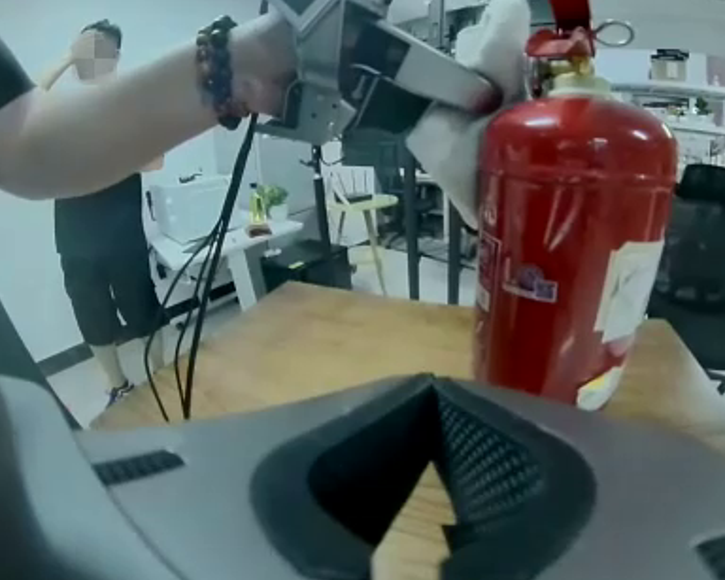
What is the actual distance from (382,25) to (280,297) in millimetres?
729

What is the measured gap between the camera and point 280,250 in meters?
1.888

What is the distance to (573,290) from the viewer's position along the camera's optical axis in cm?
12.3

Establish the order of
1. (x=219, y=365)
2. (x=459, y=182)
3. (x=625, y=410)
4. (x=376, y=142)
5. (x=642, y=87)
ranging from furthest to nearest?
1. (x=642, y=87)
2. (x=376, y=142)
3. (x=219, y=365)
4. (x=625, y=410)
5. (x=459, y=182)

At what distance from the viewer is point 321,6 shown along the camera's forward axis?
0.113 metres

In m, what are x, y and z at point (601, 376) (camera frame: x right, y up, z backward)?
(0.143, -0.063, -0.139)

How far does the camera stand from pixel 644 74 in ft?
4.823

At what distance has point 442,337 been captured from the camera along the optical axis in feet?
1.860

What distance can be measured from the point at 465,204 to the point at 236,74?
7.58 inches

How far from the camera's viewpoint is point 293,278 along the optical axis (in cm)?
167.0

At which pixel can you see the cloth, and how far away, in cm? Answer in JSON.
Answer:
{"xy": [497, 38], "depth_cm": 12.1}

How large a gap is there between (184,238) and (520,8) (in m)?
1.415

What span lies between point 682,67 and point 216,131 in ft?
13.454

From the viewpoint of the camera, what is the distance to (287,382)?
51.8cm

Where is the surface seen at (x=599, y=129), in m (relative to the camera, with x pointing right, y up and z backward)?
(0.106, 0.070, -0.086)

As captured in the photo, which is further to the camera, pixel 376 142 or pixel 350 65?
pixel 376 142

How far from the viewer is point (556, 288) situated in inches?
5.03

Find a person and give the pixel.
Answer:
(99,218)

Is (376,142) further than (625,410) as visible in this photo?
Yes
